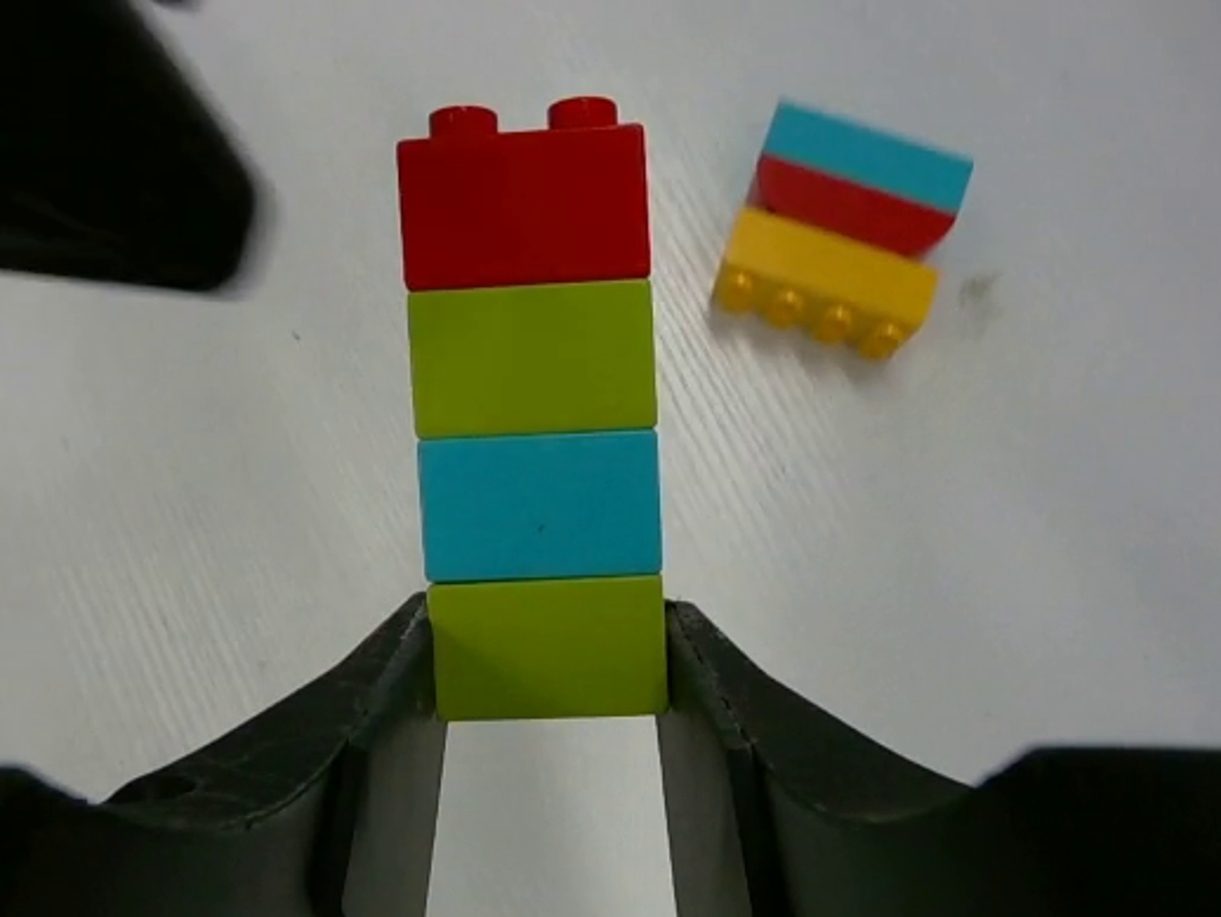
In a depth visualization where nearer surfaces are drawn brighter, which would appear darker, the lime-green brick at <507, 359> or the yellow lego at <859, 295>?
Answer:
The yellow lego.
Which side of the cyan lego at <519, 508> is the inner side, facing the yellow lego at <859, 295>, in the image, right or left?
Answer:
Right.
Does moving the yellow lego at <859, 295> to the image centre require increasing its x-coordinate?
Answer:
No.
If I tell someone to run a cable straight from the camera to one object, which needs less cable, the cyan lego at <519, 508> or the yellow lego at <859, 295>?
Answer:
The cyan lego.
